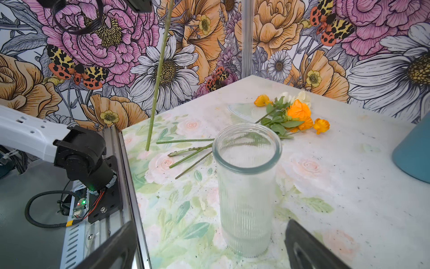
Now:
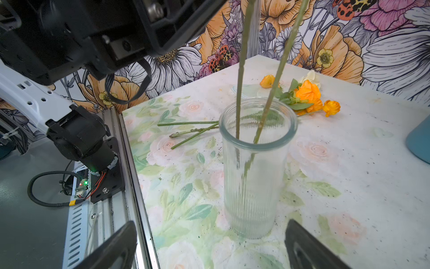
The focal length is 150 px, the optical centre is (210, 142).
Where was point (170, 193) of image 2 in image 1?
[168, 211]
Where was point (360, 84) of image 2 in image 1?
[347, 102]
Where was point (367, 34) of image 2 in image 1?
[349, 58]
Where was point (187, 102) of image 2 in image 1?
[185, 120]
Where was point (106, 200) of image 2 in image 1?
[103, 220]
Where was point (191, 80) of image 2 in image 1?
[189, 99]
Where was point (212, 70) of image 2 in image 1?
[209, 89]
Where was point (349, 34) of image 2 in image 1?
[333, 58]
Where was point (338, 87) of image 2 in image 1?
[328, 105]
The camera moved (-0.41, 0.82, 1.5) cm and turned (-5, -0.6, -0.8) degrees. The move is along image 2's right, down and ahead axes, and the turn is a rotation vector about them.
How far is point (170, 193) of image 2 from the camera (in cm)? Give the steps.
In image 1: (168, 211)
Lens distortion: small, but non-square pixels can throw off triangulation
Estimated depth: about 32.4 cm
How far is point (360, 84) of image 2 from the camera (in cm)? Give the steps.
In image 1: (347, 102)
Lens distortion: small
Corrected for the turn = (347, 102) rotated by (5, 0.6, 0.8) degrees = (354, 89)
Shift in x = 354 - 360 = -6 px, too small to triangulate
Estimated depth: about 49.8 cm
